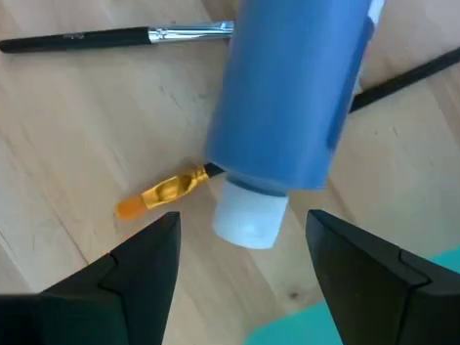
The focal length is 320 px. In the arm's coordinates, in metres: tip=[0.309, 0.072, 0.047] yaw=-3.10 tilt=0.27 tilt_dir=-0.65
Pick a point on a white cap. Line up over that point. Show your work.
White cap: pixel (249, 210)
Where the gripper would land: (253, 219)
Gap right in the picture ~ -0.001 m
Gap up in the picture ~ 0.003 m
Picture right, in the arm's axes = (cos(yaw), sin(yaw)) = (cos(-3.10), sin(-3.10)) = (-0.999, -0.042)
Picture up, in the arm's axes = (-sin(yaw), cos(yaw)) = (0.042, -0.999)
Move = gap right * picture right + gap up * picture up = -0.001 * (-0.999, -0.042) + 0.003 * (0.042, -0.999) = (0.001, -0.003) m
Goal = tip + move = (0.309, 0.072) + (0.001, -0.003) = (0.310, 0.069) m
Distance to move = sqrt(0.001**2 + (-0.003)**2) = 0.003 m
Lined up to begin with (within 0.02 m)? 0.003 < 0.02, so yes
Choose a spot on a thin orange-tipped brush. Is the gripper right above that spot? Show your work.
Thin orange-tipped brush: pixel (178, 186)
Where the gripper would land: (253, 219)
Gap right in the picture ~ -0.042 m
Gap up in the picture ~ 0.002 m
Picture right, in the arm's axes = (cos(yaw), sin(yaw)) = (cos(-3.10), sin(-3.10)) = (-0.999, -0.042)
Picture up, in the arm's axes = (-sin(yaw), cos(yaw)) = (0.042, -0.999)
Move = gap right * picture right + gap up * picture up = -0.042 * (-0.999, -0.042) + 0.002 * (0.042, -0.999) = (0.042, 0.000) m
Goal = tip + move = (0.309, 0.072) + (0.042, 0.000) = (0.351, 0.072) m
Distance to move = sqrt(0.042**2 + 0.000**2) = 0.042 m
Lined up (within 0.02 m)? 0.042 >= 0.02, so no
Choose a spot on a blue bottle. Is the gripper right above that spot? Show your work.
Blue bottle: pixel (299, 42)
Where the gripper would land: (253, 219)
Gap right in the picture ~ 0.015 m
Gap up in the picture ~ 0.060 m
Picture right, in the arm's axes = (cos(yaw), sin(yaw)) = (cos(-3.10), sin(-3.10)) = (-0.999, -0.042)
Picture up, in the arm's axes = (-sin(yaw), cos(yaw)) = (0.042, -0.999)
Move = gap right * picture right + gap up * picture up = 0.015 * (-0.999, -0.042) + 0.060 * (0.042, -0.999) = (-0.012, -0.061) m
Goal = tip + move = (0.309, 0.072) + (-0.012, -0.061) = (0.297, 0.011) m
Distance to move = sqrt((-0.012)**2 + (-0.061)**2) = 0.062 m
Lined up (within 0.02 m)? 0.062 >= 0.02, so no
